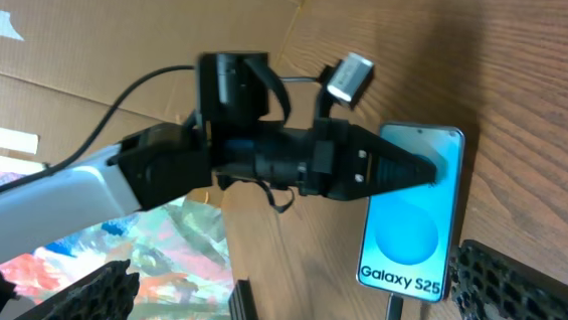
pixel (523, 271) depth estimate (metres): 0.071
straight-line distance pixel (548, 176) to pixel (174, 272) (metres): 1.051
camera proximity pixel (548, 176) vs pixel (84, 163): pixel (548, 176)
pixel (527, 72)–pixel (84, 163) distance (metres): 0.369
